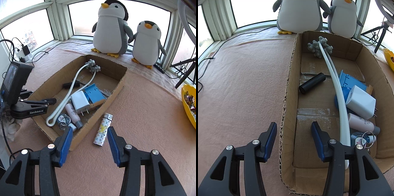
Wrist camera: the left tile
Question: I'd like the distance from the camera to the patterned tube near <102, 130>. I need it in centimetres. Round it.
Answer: roughly 20 centimetres

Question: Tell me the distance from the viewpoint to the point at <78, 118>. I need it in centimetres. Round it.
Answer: roughly 20 centimetres

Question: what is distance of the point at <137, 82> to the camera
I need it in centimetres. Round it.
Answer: roughly 30 centimetres

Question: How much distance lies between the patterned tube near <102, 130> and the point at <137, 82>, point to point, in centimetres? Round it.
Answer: roughly 21 centimetres

